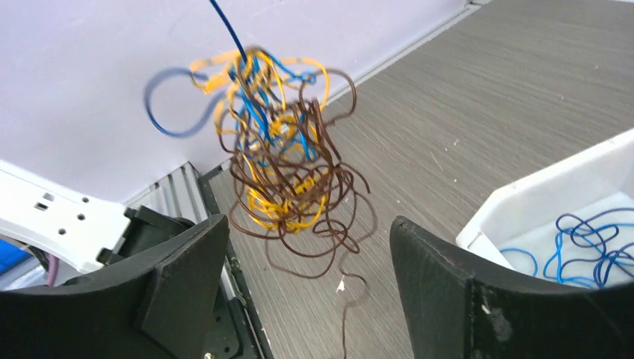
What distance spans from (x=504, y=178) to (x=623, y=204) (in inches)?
4.09

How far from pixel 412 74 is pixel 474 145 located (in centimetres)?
20.9

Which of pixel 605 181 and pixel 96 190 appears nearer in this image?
pixel 605 181

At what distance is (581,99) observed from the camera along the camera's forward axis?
15.97 inches

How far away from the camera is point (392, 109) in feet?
1.73

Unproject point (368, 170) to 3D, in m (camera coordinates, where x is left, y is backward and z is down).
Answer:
(-0.078, -0.459, -0.019)

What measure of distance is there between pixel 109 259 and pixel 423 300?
289 mm

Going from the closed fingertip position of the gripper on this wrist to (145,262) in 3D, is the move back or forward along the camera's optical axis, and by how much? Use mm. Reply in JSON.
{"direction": "back", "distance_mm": 61}

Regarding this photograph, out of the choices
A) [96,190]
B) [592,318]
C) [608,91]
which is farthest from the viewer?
[96,190]

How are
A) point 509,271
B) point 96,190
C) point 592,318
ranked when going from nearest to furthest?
point 592,318 < point 509,271 < point 96,190

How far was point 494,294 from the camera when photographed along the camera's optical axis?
0.06m

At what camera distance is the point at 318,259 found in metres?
0.39

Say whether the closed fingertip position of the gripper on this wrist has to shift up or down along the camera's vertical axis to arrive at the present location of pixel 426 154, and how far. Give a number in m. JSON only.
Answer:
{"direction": "up", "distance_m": 0.058}

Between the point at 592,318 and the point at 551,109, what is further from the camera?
the point at 551,109

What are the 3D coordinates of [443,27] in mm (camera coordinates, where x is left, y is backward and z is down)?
(-268, -659, -321)

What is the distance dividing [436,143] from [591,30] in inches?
11.93

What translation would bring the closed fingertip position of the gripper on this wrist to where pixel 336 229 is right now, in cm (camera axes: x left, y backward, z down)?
(-3.3, -26.4, 4.0)

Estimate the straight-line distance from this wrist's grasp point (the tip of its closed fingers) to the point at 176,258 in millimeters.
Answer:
67

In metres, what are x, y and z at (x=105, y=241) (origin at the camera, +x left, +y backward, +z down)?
(0.190, -0.293, 0.053)

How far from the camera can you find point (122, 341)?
6.8 centimetres

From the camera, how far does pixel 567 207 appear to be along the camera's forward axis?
309mm

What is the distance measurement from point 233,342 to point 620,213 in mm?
409

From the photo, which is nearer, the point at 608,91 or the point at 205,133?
the point at 608,91

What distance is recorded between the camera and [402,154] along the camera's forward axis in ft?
1.49

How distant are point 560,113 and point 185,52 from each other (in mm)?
557

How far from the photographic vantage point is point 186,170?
630 mm

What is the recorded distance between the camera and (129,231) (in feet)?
1.01
